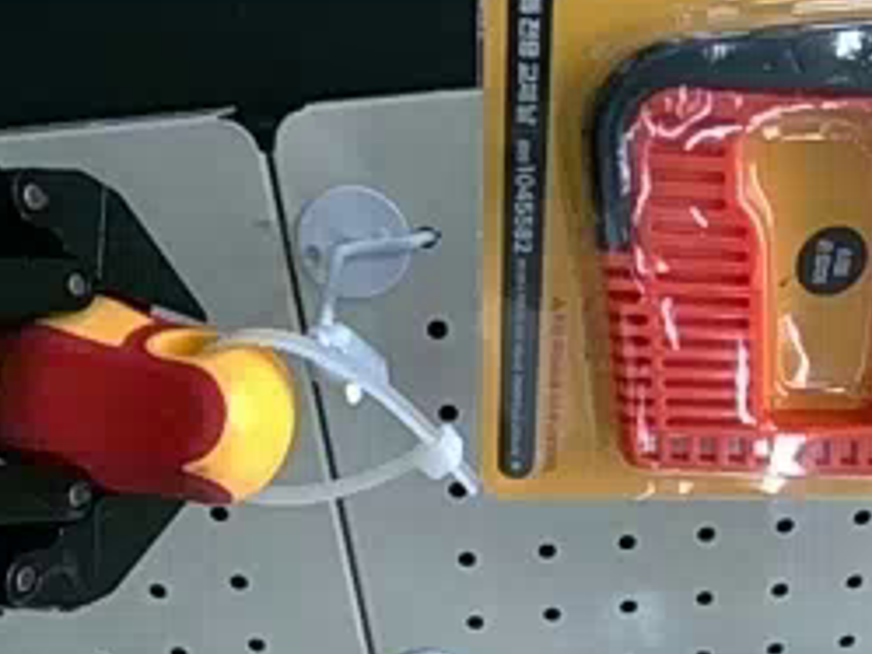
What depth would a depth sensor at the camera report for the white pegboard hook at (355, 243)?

22.4 centimeters.

